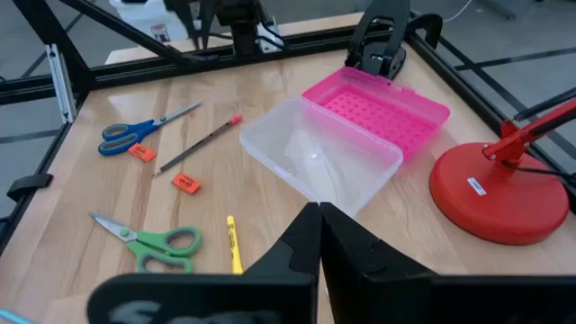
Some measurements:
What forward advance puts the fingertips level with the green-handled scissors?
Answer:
204 millimetres
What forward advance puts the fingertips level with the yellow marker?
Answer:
177 millimetres
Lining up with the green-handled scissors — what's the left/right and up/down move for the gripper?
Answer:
Left: 185 millimetres, then down: 164 millimetres
